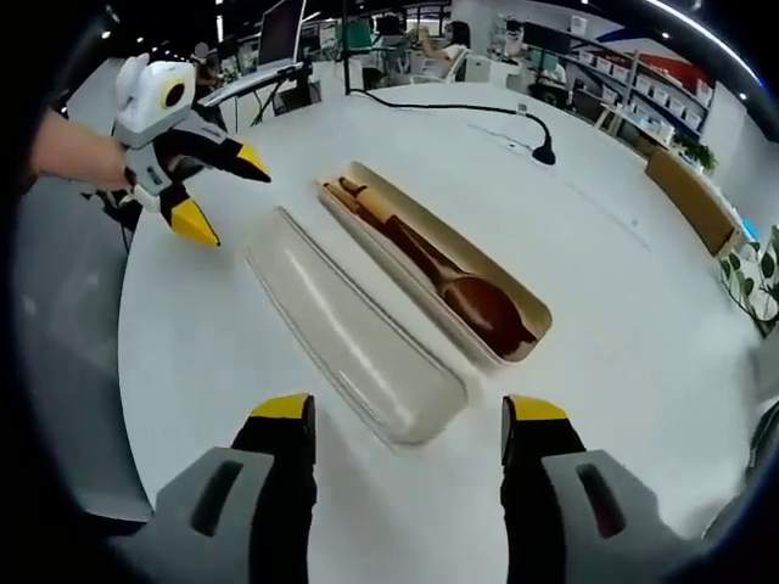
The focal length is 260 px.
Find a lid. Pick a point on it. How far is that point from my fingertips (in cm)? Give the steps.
Where the fingertips would meet: pixel (424, 389), depth ~ 12.8 cm
Lid: pixel (396, 383), depth ~ 14.1 cm
Forward = object depth - fingertip depth = 14.1 - 12.8 = 1.3 cm
Right of the fingertips ~ -1.5 cm
Down from the fingertips ~ 0.2 cm
Total distance = sqrt(forward**2 + right**2 + down**2) = sqrt(1.3**2 + (-1.5)**2 + 0.2**2) = 2.0 cm
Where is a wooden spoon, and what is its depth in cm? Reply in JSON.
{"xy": [480, 303], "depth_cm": 14.9}
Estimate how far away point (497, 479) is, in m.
0.105
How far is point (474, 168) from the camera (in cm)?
28.4
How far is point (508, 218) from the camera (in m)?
0.228
